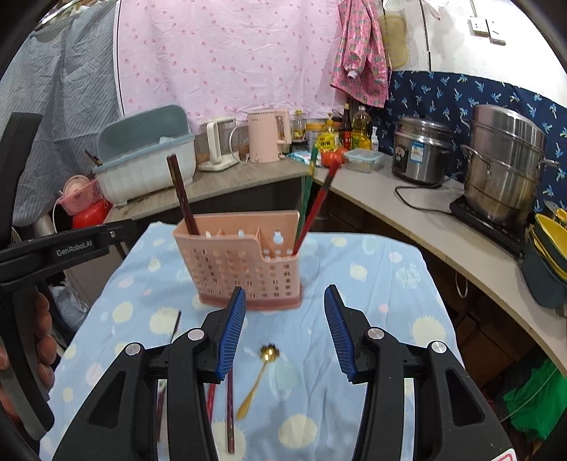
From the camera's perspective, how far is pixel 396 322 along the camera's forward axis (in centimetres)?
30.3

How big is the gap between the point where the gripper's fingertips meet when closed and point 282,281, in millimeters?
196

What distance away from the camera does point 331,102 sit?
3.556 feet

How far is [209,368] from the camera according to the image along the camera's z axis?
6.4 centimetres

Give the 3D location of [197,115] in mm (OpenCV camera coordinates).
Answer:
(-390, -549, 816)

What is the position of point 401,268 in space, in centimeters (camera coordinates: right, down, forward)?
(23.1, 5.8, 39.0)

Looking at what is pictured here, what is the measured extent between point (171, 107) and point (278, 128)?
0.466 m

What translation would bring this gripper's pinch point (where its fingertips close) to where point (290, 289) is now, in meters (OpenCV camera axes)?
(0.008, 0.042, 0.207)

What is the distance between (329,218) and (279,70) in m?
0.807

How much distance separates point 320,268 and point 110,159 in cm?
94.2

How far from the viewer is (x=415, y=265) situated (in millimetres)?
390

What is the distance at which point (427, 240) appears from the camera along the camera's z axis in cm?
45.0

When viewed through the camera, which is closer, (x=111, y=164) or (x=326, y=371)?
(x=326, y=371)

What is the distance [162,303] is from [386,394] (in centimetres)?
42.7

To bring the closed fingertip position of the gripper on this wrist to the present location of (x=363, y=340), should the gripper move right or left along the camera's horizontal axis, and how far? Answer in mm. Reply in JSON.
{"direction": "right", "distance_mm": 29}

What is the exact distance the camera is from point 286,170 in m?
0.824

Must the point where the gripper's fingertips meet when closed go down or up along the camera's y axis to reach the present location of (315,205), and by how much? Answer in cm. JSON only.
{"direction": "up", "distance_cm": 7.6}

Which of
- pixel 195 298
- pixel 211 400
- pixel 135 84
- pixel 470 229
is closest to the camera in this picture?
pixel 211 400

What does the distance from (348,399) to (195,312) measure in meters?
0.289

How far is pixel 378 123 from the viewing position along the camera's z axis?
1.129m

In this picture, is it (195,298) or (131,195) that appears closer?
(195,298)

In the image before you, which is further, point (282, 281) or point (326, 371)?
point (282, 281)

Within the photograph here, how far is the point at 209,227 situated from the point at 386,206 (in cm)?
49.8

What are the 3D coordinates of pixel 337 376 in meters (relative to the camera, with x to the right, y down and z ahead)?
(0.069, 0.183, 0.245)

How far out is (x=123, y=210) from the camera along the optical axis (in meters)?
0.621

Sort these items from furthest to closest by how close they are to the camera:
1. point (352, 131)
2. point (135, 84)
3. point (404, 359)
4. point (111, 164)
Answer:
point (352, 131), point (135, 84), point (111, 164), point (404, 359)

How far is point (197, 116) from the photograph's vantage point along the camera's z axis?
816mm
